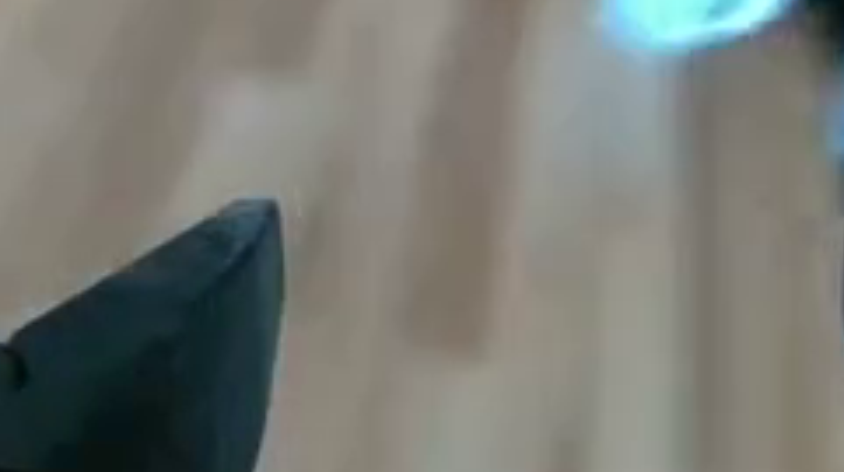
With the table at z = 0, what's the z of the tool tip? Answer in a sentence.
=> The tips are 298 mm up.
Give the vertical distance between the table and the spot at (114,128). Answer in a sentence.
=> Its height is 0 mm.
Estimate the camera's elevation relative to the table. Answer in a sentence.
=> The camera is at 383 mm.
